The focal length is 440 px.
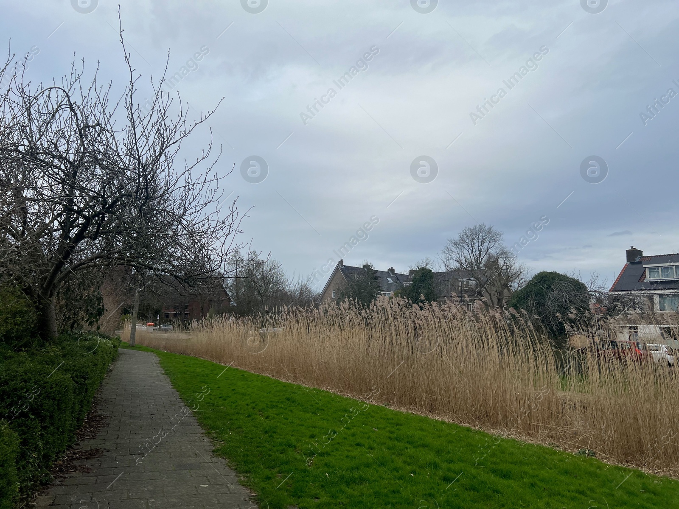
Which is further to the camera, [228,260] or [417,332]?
[417,332]

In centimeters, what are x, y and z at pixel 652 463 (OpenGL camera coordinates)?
(386, -257, -541)

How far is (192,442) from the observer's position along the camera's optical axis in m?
5.75

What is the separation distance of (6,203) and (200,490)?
3.10 metres

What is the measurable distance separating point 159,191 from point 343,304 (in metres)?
6.43

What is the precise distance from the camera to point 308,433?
244 inches

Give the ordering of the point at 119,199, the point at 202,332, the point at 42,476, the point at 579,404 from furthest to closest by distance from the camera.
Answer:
the point at 202,332, the point at 579,404, the point at 119,199, the point at 42,476

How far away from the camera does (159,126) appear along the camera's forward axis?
561 centimetres

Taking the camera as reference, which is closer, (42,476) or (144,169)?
(42,476)

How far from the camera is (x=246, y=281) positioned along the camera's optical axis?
18.4 metres

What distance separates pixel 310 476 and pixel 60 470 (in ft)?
8.15

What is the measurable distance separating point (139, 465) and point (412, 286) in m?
15.9

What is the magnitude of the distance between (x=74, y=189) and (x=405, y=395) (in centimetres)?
657

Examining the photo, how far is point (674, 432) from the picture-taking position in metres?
5.37

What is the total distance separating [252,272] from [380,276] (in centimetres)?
2608

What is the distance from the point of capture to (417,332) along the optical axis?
9.03 meters

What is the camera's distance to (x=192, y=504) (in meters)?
3.70

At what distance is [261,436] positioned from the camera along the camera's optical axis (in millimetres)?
6023

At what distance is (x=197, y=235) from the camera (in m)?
5.73

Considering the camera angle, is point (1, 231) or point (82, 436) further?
point (82, 436)

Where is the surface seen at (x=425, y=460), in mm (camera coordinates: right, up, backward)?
(976, -2339, -4988)

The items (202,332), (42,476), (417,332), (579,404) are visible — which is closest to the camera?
(42,476)

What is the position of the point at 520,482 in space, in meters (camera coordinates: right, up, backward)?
(1.84, -2.33, -4.48)
